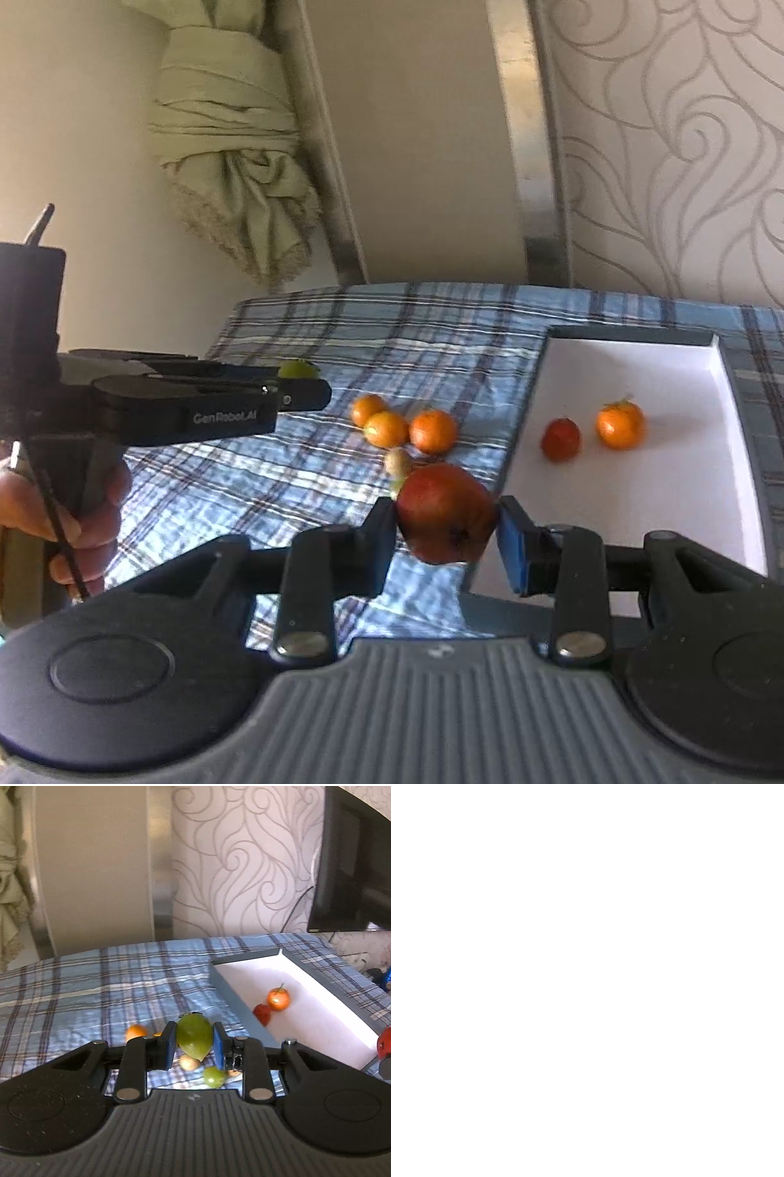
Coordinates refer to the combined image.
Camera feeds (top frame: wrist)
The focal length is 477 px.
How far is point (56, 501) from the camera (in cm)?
15.2
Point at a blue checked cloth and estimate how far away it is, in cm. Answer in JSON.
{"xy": [283, 472], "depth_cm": 40.5}
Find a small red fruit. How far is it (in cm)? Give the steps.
Location: (561, 439)
Opposite edges: (560, 418), (560, 464)
Apparent size = 464 - 418 = 46 px
True size ≈ 3.4 cm
Depth = focal length × true size / apparent size = 477 × 3.4 / 46 = 35.3 cm
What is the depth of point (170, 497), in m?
0.390
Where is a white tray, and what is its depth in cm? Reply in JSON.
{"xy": [660, 357], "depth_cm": 42.0}
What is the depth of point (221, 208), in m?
0.594
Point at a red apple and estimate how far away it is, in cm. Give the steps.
Location: (445, 514)
Opposite edges: (444, 462), (448, 562)
Apparent size = √((448 - 444)² + (562 - 462)²) = 100 px
True size ≈ 3.0 cm
Depth = focal length × true size / apparent size = 477 × 3.0 / 100 = 14.3 cm
